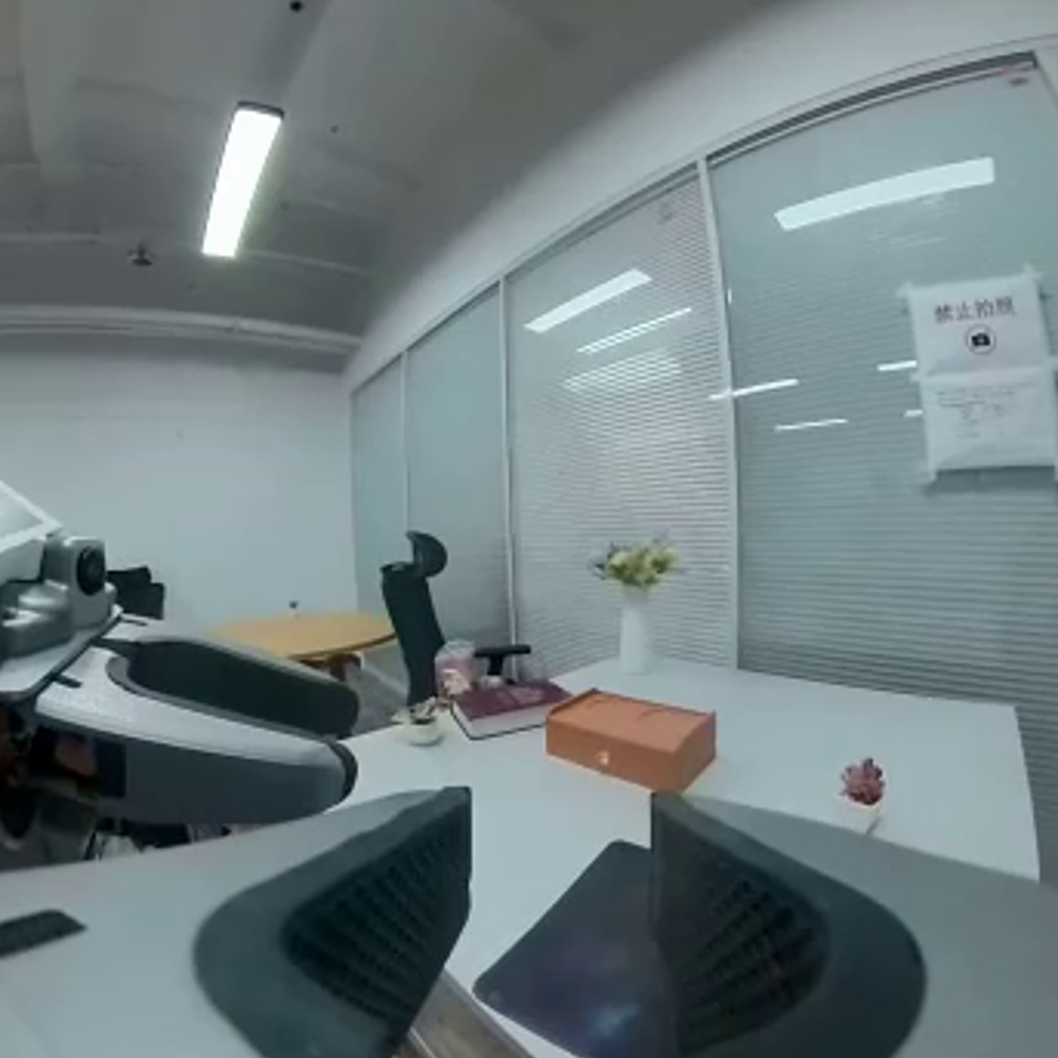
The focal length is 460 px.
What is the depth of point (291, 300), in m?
3.106
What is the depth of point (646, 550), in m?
1.152
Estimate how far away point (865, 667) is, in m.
1.087
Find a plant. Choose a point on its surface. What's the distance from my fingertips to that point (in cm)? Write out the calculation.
Where the fingertips would meet: at (533, 781), depth ≈ 10.7 cm
Plant: at (636, 566), depth ≈ 114.8 cm
Forward = object depth - fingertip depth = 114.8 - 10.7 = 104.1 cm
Right of the fingertips ≈ 19.3 cm
Down from the fingertips ≈ -4.7 cm
Distance = √(forward² + right² + down²) = √(104.1² + 19.3² + (-4.7)²) = 106.0 cm
